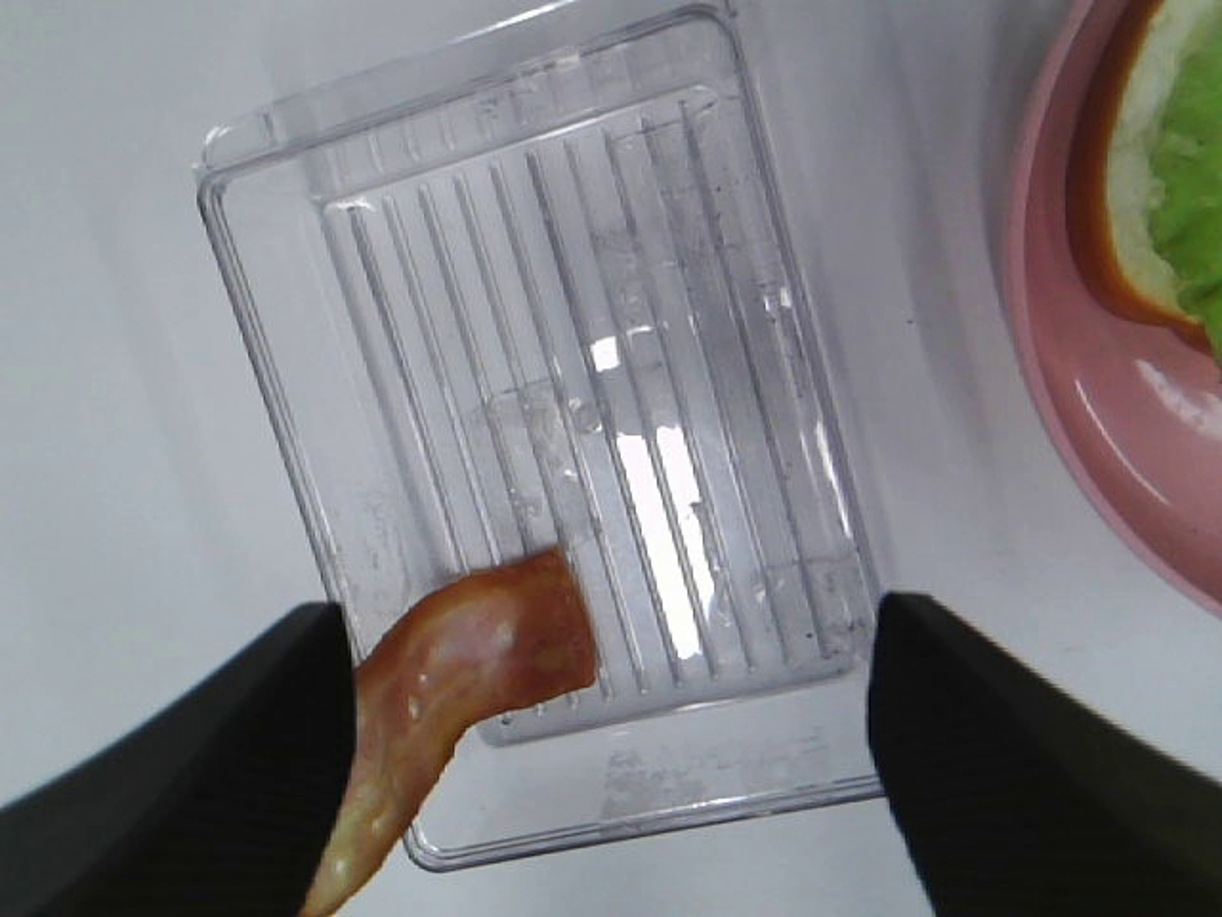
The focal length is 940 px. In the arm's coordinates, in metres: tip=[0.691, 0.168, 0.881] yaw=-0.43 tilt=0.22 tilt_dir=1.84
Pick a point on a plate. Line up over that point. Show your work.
Plate: at (1127, 396)
Going straight down, the gripper lands at: (674, 427)
Error right in the image ~ 0.116 m
Error up in the image ~ 0.016 m
Image right, in the arm's axes = (cos(yaw), sin(yaw)) = (cos(-0.43), sin(-0.43)) = (0.909, -0.417)
Image up, in the arm's axes = (-sin(yaw), cos(yaw)) = (0.417, 0.909)
Move = error right * image right + error up * image up = 0.116 * (0.909, -0.417) + 0.016 * (0.417, 0.909) = (0.112, -0.034) m
New position = tip + move = (0.691, 0.168) + (0.112, -0.034) = (0.803, 0.134) m
Length of the move = sqrt(0.112**2 + (-0.034)**2) = 0.117 m
Lined up to begin with (within 0.02 m)? 0.117 >= 0.02, so no
